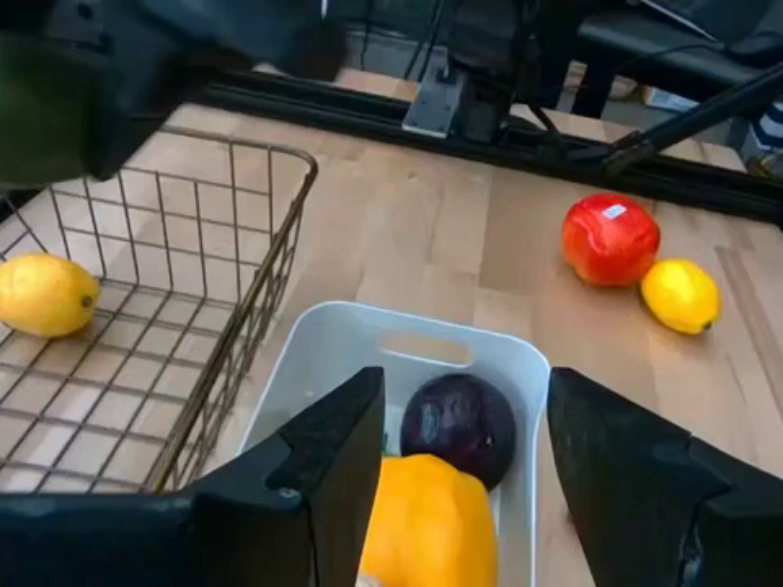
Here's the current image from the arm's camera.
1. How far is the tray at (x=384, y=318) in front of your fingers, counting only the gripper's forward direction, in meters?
About 0.178 meters
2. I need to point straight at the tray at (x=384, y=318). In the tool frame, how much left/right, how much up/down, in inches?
1.3 inches to the left / 2.2 inches down
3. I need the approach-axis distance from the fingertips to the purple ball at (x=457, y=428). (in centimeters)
About 13.6 centimeters
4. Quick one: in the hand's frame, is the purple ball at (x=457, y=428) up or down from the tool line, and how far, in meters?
0.100 meters down
